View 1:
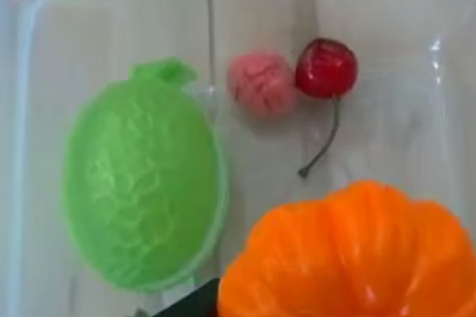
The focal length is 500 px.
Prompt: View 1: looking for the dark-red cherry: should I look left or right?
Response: Right

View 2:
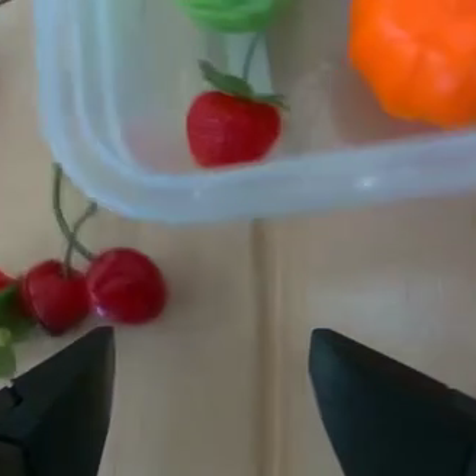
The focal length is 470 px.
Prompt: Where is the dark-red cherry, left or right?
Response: Left

